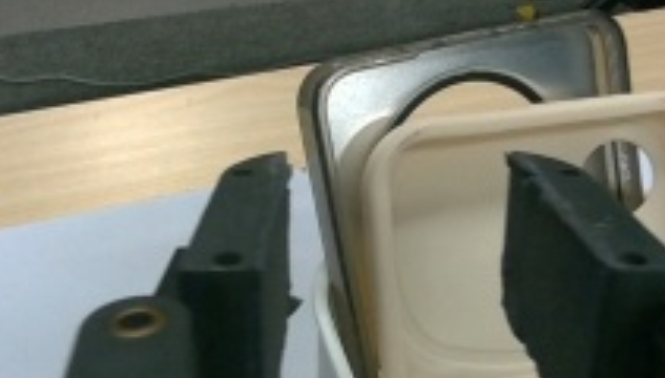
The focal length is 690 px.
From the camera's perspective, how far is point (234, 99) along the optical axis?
0.372 m

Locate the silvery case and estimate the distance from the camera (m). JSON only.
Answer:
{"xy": [354, 92], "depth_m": 0.140}

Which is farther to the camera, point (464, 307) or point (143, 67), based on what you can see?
point (143, 67)

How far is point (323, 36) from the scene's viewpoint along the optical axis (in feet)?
5.110

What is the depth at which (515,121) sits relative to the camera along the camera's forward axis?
14.5 centimetres

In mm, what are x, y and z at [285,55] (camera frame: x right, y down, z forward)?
(-104, -296, 1498)

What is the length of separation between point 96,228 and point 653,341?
24.1 centimetres

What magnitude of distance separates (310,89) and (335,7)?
5.107 ft

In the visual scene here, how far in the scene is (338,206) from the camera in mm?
141

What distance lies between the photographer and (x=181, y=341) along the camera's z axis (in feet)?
0.223

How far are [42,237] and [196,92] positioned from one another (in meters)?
0.131

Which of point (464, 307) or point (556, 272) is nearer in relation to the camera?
point (556, 272)

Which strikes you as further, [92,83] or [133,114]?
[92,83]

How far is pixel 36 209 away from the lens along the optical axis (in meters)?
0.310

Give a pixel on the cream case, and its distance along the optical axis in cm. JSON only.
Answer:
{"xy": [449, 256], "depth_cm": 14.9}

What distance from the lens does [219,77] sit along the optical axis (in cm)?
143.8

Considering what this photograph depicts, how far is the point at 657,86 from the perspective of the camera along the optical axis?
0.405 meters

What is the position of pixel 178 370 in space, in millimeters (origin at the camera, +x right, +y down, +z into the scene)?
(-14, 17, 64)

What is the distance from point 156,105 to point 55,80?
44.87 inches
